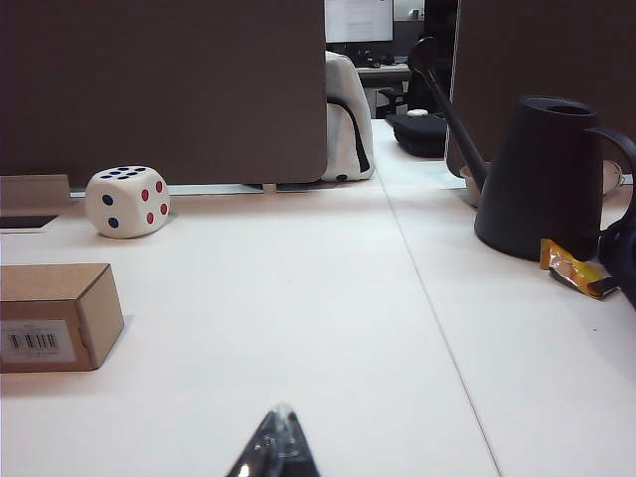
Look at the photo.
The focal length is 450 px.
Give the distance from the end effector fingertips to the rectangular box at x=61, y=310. Approximately 0.319 m
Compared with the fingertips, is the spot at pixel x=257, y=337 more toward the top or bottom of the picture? Top
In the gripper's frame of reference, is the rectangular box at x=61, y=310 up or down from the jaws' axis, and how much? 0.149 m down
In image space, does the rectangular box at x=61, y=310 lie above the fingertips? Yes
